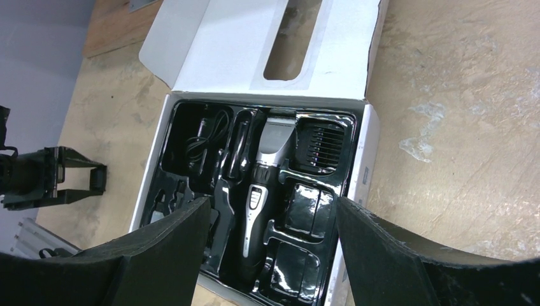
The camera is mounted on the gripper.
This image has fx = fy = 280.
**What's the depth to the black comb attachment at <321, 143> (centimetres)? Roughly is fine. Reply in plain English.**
The camera sees the black comb attachment at <321, 143> at a depth of 26cm.

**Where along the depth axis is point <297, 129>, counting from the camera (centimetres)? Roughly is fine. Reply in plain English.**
The z-distance from the camera to point <297, 129> is 28cm.

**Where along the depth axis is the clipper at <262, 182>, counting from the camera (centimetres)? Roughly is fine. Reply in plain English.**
The clipper at <262, 182> sits 29cm from the camera.

